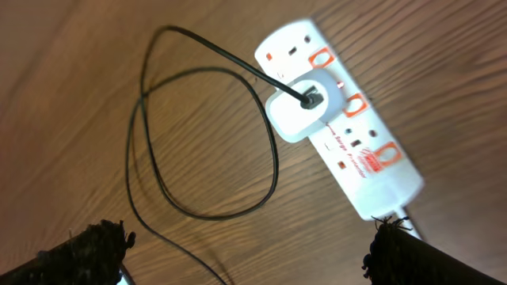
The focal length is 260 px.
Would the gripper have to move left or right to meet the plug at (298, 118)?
Confirmed: right.
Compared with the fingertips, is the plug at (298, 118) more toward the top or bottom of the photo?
The plug at (298, 118) is closer to the top edge than the fingertips.
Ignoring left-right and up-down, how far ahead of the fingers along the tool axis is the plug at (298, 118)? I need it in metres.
That'd be 0.143 meters.
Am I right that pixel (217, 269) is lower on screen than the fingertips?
Yes.
